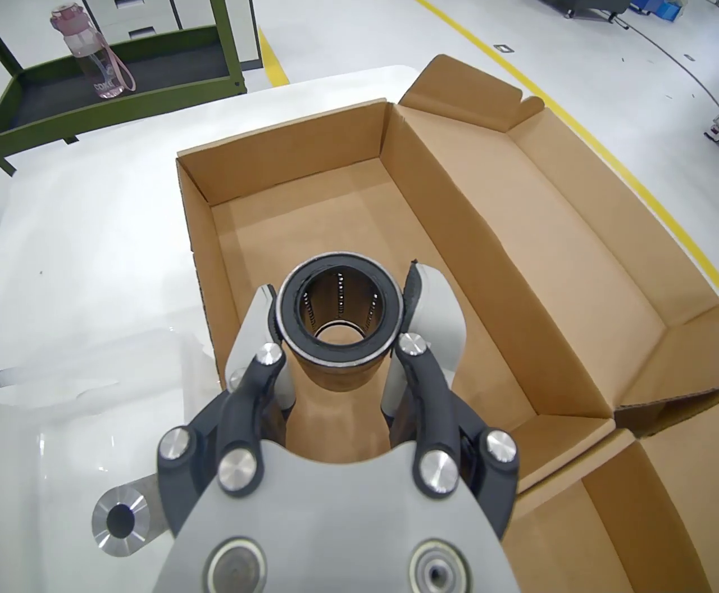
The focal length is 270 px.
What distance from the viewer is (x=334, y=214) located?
283 millimetres

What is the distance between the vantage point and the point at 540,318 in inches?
7.12

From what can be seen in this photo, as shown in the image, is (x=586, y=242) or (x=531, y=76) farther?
(x=531, y=76)

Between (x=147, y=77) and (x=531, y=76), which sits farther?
(x=531, y=76)

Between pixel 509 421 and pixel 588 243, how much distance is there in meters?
0.212

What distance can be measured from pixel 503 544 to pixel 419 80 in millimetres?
390

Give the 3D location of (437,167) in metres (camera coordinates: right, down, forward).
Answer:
(0.072, -0.102, 0.231)

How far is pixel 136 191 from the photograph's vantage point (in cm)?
29.8

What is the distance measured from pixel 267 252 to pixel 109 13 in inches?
65.73

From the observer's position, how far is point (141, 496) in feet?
0.465

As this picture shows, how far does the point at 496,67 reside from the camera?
4.998ft

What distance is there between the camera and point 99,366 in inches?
8.60

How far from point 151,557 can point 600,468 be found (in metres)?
0.322

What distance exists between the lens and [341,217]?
0.281 meters

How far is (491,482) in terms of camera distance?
60 millimetres

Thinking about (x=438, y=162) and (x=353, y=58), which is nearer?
(x=438, y=162)

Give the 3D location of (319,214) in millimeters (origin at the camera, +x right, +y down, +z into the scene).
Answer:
(-37, -73, 282)

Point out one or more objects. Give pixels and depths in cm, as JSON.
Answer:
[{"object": "pink bottle", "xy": [96, 50], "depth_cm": 57.1}, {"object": "green cart", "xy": [113, 112], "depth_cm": 59.7}, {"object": "short metal bearing", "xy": [341, 263], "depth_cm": 11.7}]
